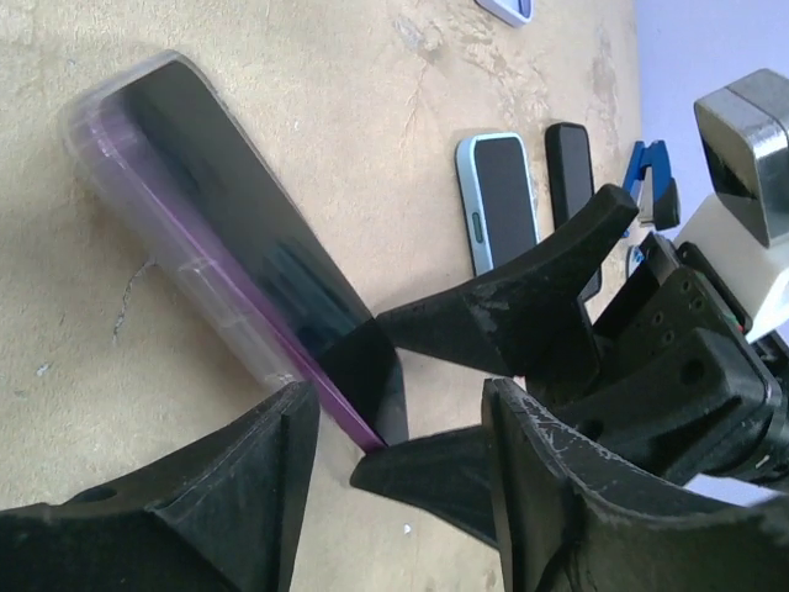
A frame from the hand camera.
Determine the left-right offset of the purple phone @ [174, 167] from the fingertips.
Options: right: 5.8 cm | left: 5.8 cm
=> left: 5.8 cm
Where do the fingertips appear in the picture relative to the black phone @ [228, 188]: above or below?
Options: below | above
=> below
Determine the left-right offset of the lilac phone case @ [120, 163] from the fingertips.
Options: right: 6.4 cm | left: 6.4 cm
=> left: 6.4 cm
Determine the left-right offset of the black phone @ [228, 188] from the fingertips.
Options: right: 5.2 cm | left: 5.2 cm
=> left: 5.2 cm
